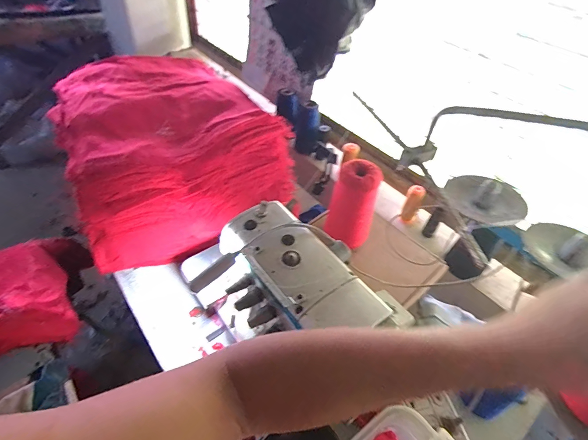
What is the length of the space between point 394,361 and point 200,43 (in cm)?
185.5

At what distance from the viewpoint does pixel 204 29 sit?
1.604 metres

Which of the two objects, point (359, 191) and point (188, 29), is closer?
point (359, 191)

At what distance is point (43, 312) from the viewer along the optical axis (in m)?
0.842

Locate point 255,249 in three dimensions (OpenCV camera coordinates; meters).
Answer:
(-0.060, 0.045, 0.513)

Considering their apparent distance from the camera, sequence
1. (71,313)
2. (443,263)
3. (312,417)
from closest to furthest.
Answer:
(312,417) → (443,263) → (71,313)

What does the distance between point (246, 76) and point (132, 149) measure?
0.865 metres

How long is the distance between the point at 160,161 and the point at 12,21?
215.5 centimetres

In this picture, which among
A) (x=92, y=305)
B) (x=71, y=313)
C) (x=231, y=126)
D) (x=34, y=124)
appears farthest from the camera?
(x=34, y=124)

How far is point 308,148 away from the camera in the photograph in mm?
1178

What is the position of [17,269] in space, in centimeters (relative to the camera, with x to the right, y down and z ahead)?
(-79.6, 14.2, 95.7)

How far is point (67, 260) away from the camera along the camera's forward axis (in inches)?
45.37

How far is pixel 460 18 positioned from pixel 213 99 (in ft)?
2.049

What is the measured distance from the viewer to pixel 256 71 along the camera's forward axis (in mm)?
1370

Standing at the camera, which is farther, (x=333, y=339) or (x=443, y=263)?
(x=443, y=263)

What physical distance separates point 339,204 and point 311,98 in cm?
64.2

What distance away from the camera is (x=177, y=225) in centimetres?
73.8

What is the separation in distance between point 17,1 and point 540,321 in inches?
116.46

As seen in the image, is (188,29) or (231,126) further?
(188,29)

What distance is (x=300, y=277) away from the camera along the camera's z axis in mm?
479

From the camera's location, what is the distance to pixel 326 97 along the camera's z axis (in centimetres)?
115.0

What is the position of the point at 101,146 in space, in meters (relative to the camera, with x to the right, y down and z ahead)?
(-0.428, -0.164, 0.740)

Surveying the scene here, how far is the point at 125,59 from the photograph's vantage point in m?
1.094
